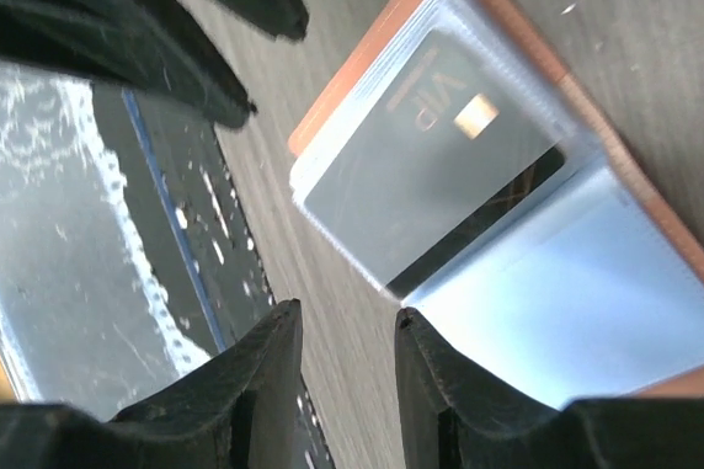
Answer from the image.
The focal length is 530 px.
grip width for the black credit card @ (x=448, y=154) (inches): 2.1
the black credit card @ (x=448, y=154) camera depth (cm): 16.6
